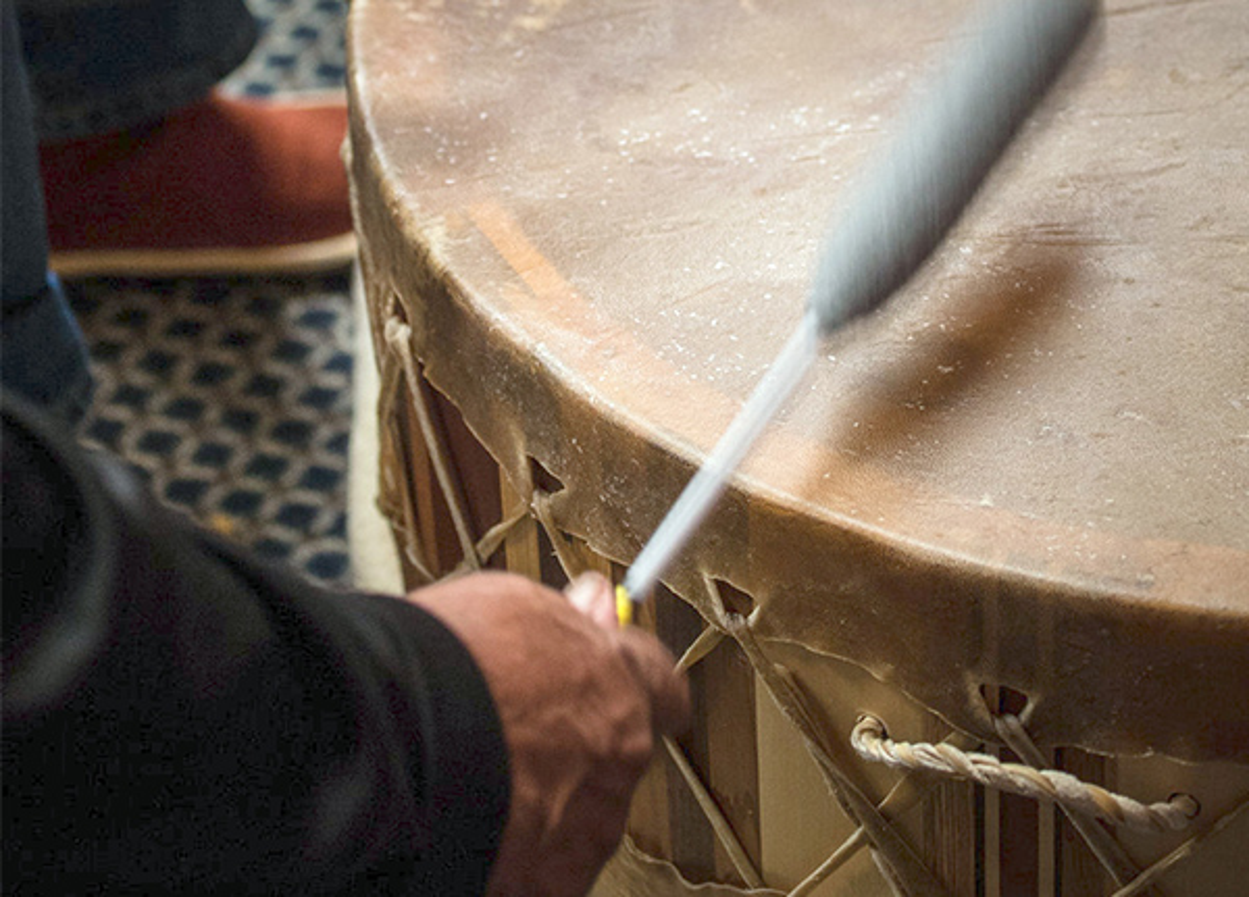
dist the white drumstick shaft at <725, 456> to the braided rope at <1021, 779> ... 0.17 m
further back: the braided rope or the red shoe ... the red shoe
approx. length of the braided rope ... 0.14 m
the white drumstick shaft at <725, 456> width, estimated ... 0.01 m
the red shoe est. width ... 0.11 m
